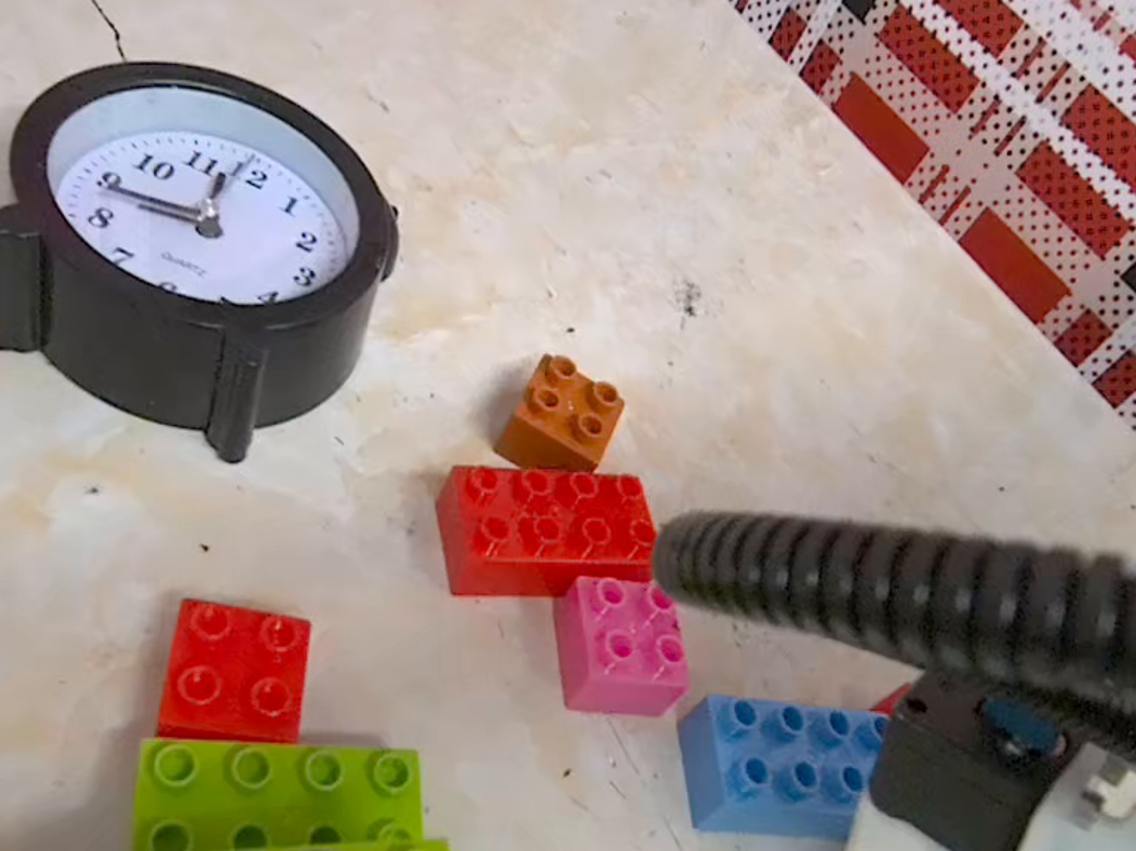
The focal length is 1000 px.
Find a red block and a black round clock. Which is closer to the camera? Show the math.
Red block: pixel (237, 662), depth ≈ 23.8 cm
Black round clock: pixel (188, 249), depth ≈ 29.0 cm
Compare the depths: 23.8 < 29.0
Closer: red block
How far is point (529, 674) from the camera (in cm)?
29.0
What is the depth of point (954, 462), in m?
0.422
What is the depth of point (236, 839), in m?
0.215
